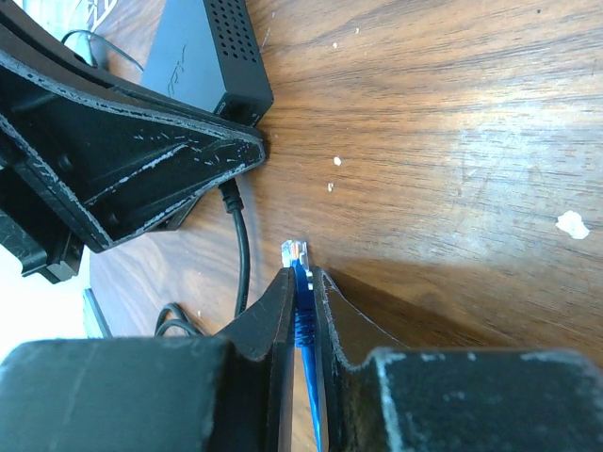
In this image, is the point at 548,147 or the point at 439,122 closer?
the point at 548,147

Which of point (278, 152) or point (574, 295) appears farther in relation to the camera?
point (278, 152)

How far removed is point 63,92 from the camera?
0.123 metres

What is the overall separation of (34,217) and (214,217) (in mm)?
108

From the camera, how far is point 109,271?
0.528 meters

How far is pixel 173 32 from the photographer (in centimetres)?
20.7

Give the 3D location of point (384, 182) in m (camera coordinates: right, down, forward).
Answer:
(0.026, -0.017, 0.127)

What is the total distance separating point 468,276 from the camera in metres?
0.105

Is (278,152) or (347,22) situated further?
(278,152)

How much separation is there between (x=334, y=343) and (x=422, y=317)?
5.2 centimetres

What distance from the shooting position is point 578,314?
8.4 centimetres

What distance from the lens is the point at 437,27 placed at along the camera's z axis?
0.357 feet

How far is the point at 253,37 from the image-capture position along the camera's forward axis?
18.5 centimetres

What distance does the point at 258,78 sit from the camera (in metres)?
0.175

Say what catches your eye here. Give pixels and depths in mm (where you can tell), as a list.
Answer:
- switch [212,47]: 169 mm
- limp blue cable [303,330]
- plug [294,252]: 157 mm

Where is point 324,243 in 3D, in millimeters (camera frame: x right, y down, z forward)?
(6, 5, 153)

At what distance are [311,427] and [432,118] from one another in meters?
0.139

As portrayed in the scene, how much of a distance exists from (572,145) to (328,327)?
0.070 metres
